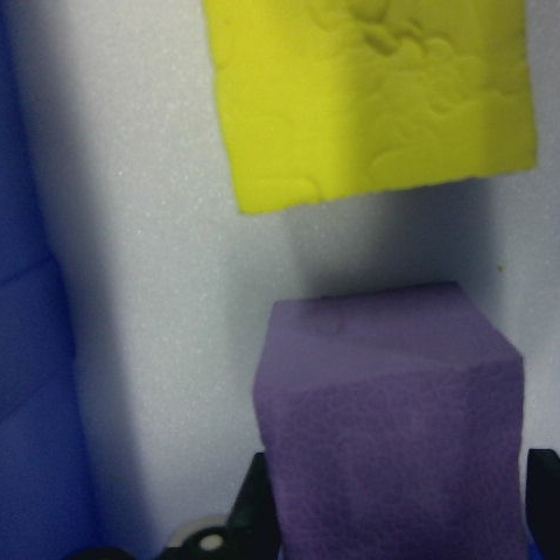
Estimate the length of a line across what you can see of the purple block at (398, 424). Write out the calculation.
Physical size ~ 6.2 cm
Edge pixels: (259, 428), (522, 422)
Apparent size = sqrt((522 - 259)**2 + (428 - 422)**2) = 263 px
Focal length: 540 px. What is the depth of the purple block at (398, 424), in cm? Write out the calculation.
Depth = focal length * physical size / apparent size = 540 * 6.2 / 263 = 12.7 cm
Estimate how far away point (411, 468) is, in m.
0.127
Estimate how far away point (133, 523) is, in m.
0.207
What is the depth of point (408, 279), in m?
0.187
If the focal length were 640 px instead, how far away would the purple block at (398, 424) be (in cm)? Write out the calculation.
Depth = focal length * physical size / apparent size = 640 * 6.2 / 263 = 15.1 cm
